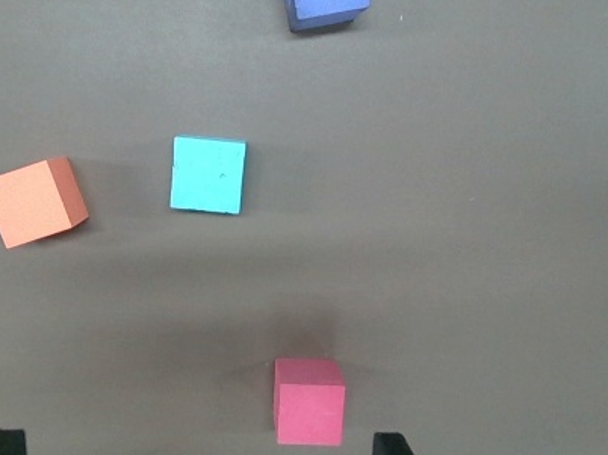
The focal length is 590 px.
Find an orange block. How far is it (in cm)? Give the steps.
Pixel: (34, 201)
Opposite edges: (24, 168), (46, 236)
Size in the image = √((46 - 24)² + (236 - 168)²) = 71 px
Actual size ≈ 5.8 cm
Depth = focal length · actual size / size in the image = 590 · 5.8 / 71 = 48.2 cm
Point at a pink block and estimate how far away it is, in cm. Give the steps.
Pixel: (310, 384)
Opposite edges: (309, 359), (309, 443)
Size in the image = 443 - 359 = 84 px
Actual size ≈ 7.7 cm
Depth = focal length · actual size / size in the image = 590 · 7.7 / 84 = 54.1 cm
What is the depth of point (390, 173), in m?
0.55
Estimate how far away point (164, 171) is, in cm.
54.2
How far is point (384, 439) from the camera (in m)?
0.15
